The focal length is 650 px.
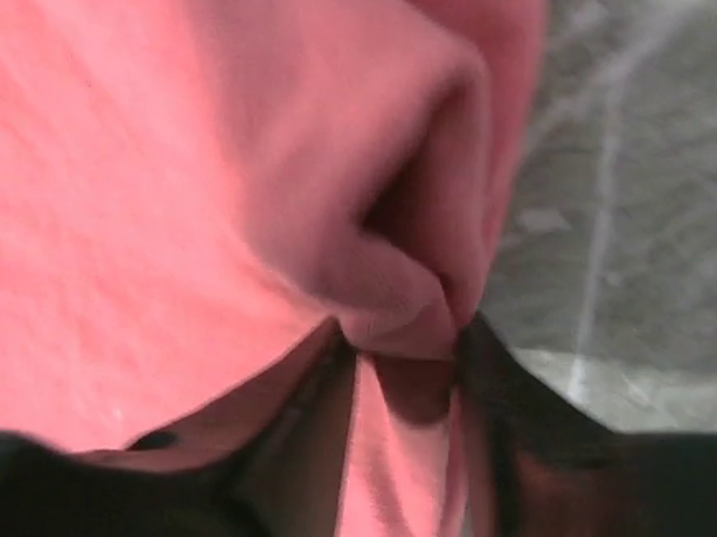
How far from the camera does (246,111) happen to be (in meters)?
0.105

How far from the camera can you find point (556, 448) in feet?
0.231

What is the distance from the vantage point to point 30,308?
17.5cm

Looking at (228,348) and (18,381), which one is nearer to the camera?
(228,348)

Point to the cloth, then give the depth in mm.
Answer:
(399,336), 127 mm

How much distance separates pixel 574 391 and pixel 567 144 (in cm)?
6.0

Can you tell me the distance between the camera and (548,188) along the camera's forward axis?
12.2 cm

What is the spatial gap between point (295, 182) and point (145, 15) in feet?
0.118

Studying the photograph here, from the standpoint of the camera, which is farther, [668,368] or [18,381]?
[18,381]

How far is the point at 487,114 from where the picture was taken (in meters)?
0.104

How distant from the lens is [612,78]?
0.346ft

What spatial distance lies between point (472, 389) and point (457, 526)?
86 millimetres

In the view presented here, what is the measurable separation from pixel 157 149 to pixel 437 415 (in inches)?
3.19

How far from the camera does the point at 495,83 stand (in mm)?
108

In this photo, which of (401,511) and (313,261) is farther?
(401,511)

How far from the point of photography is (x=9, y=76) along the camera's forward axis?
0.143 metres

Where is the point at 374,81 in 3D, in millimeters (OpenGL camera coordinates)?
(3, 29, -99)

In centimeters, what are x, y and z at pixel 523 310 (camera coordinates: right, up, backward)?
(3.6, -0.9, -13.9)
